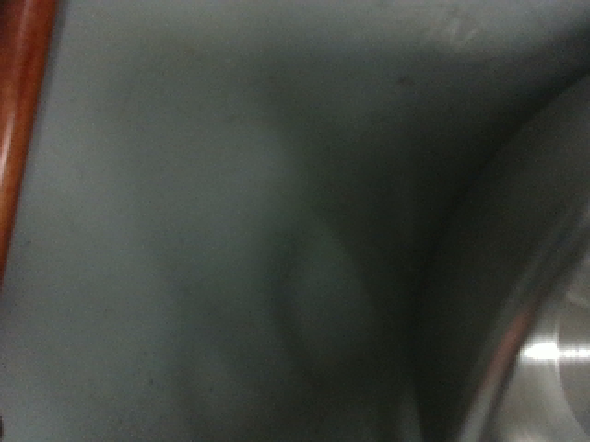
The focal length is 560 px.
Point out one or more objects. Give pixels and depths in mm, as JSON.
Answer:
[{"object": "thin red-brown utensil handle", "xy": [19, 129], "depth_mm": 97}, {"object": "shiny steel bowl", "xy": [544, 350], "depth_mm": 101}]

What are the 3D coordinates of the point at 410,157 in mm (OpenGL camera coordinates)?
(19, 11, -100)

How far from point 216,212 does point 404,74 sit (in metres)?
0.042

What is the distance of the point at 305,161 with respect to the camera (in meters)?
0.102

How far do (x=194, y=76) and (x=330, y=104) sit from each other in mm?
25

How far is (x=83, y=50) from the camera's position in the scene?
102mm

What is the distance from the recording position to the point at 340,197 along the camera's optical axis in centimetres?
10.2

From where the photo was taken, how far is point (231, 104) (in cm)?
10.1

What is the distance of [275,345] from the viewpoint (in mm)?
108

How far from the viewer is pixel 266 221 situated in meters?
0.104

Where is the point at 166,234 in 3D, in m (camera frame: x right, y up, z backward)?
(-0.026, -0.003, -0.106)

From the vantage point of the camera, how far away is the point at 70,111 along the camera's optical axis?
0.340ft

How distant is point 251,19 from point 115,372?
0.072 meters

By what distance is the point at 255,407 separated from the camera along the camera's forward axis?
0.111 m

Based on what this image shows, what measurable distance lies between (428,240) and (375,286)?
1.3cm
